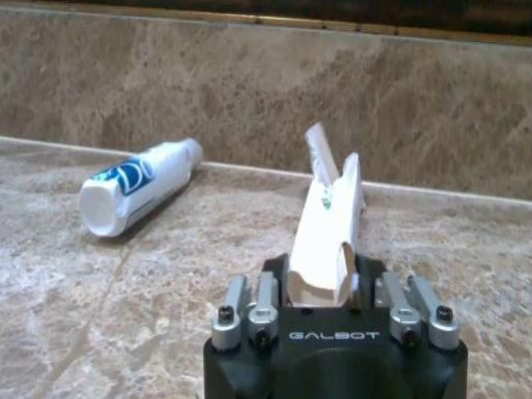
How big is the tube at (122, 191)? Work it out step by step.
Actual span ≈ 12.6 cm
Opposite edges: (83, 222), (193, 139)
Span in the image = sqrt((193 - 83)^2 + (222 - 139)^2) = 138 px
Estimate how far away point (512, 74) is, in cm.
32.5
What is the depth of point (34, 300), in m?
0.196
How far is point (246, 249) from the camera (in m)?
0.253
